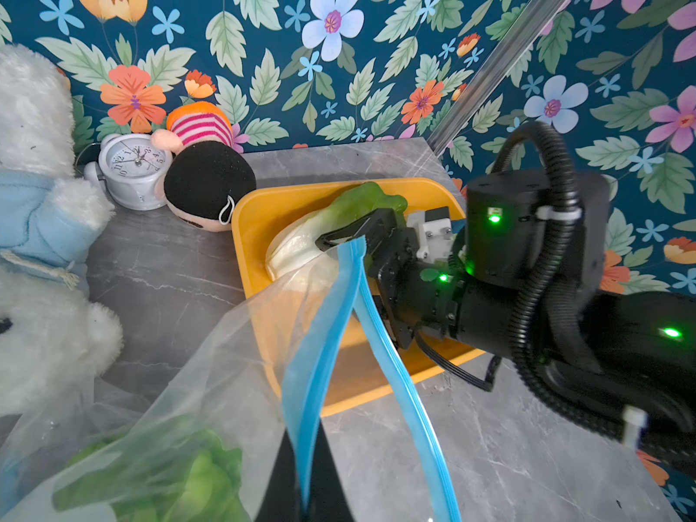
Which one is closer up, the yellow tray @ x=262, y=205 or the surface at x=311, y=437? The surface at x=311, y=437
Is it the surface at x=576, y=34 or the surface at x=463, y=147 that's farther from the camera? The surface at x=463, y=147
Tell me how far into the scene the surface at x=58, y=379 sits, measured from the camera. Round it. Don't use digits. Twenty-one centimetres
